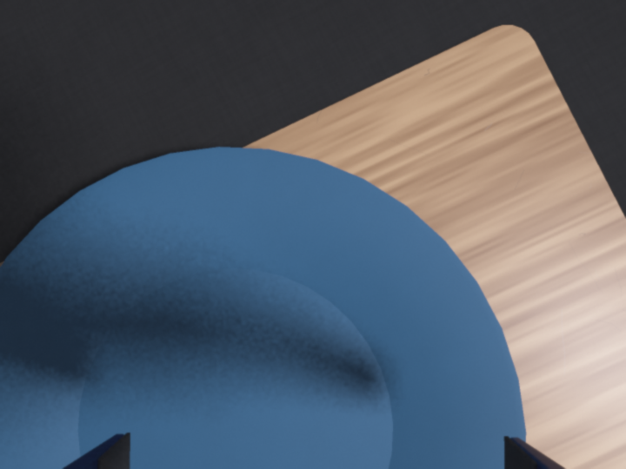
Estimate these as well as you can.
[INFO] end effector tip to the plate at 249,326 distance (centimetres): 7.4
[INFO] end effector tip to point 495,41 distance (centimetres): 17.8
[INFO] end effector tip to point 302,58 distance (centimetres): 15.9
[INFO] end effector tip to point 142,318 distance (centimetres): 10.2
